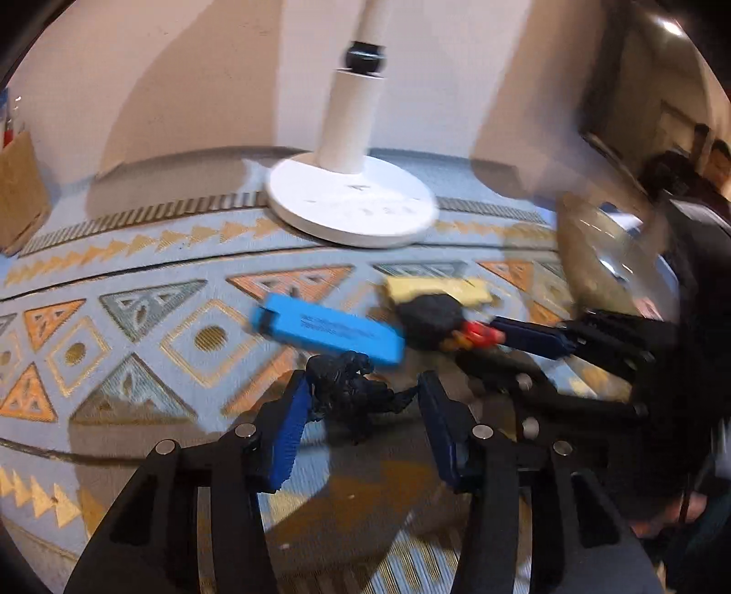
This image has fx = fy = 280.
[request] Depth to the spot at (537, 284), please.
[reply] 23.7 cm
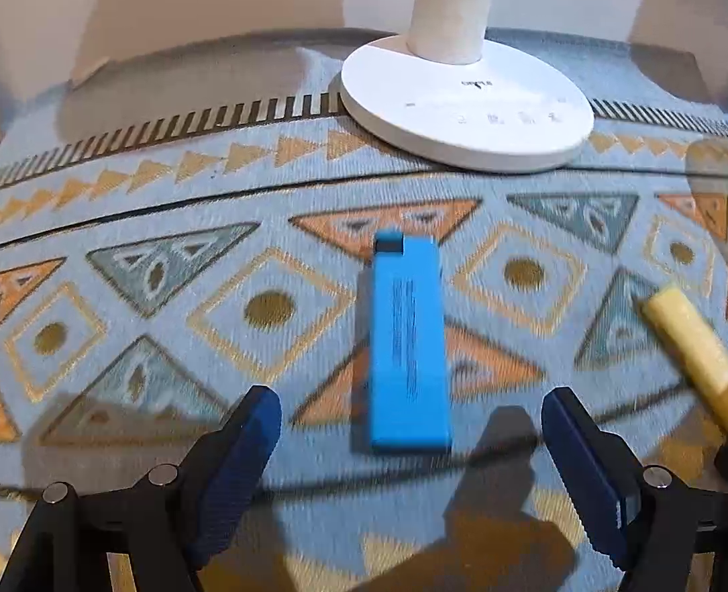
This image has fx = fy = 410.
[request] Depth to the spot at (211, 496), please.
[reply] 7.4 cm
